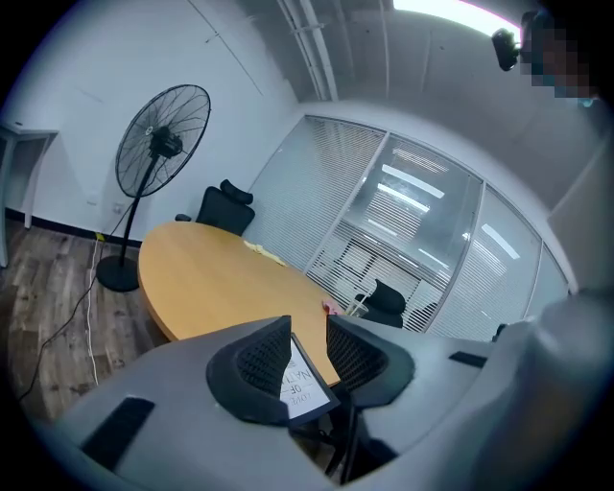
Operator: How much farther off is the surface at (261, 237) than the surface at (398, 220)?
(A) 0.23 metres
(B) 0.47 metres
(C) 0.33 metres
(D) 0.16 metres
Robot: C
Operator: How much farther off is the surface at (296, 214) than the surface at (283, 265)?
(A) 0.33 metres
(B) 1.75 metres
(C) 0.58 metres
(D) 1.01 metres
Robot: A
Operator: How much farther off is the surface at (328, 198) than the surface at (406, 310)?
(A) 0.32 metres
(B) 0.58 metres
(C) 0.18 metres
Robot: A
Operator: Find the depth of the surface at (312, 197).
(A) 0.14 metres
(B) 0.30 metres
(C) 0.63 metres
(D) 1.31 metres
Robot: D
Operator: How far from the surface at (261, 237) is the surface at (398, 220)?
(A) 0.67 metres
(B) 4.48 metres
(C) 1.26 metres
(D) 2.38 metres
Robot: C
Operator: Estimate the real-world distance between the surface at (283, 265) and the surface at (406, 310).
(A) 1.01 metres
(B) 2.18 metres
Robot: A
